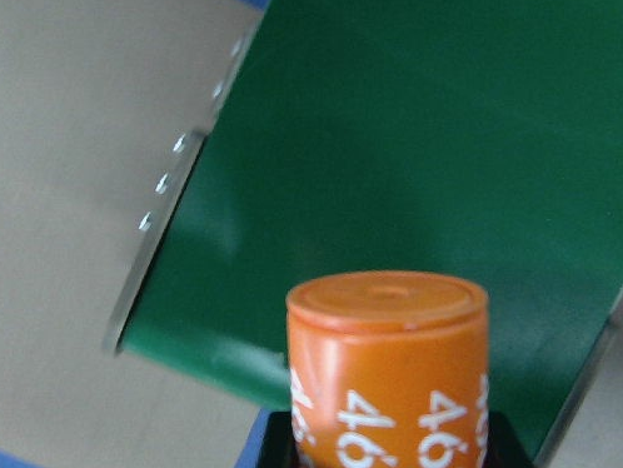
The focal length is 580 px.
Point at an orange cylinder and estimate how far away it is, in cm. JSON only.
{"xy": [389, 344], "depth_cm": 12.3}
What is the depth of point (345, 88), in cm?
18.6
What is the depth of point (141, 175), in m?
0.258
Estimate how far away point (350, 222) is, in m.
0.191
